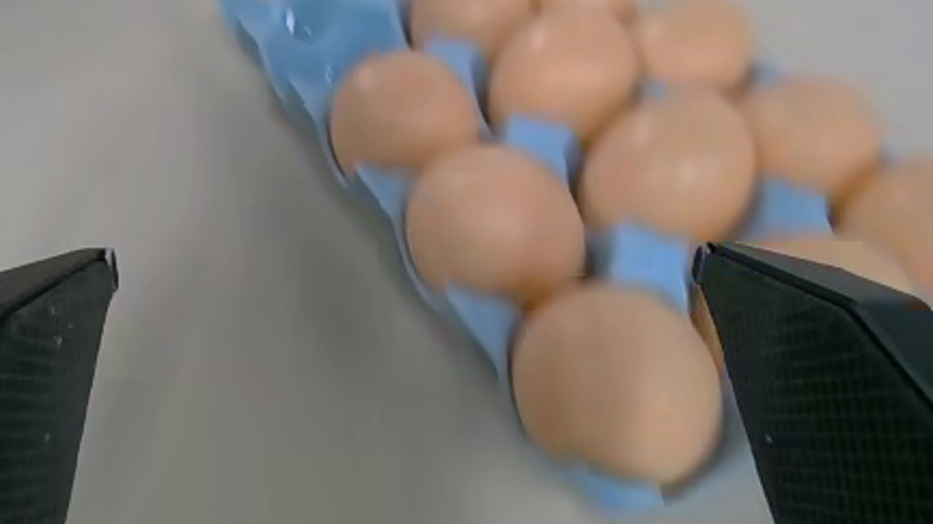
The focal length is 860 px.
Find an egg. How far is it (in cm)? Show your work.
Location: (492, 223)
Endpoints: (406, 224), (580, 224)
Apparent size = 580 − 406 = 174 px
True size ≈ 4.2 cm
Depth = focal length × true size / apparent size = 860 × 4.2 / 174 = 20.8 cm
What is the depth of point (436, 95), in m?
0.233
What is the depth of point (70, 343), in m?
0.086
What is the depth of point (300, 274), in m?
0.242
